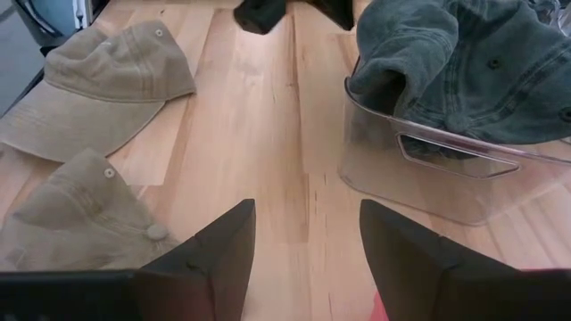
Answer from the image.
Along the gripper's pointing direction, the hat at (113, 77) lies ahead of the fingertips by 23 cm.
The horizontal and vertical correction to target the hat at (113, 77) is 19 cm to the left and 3 cm up.
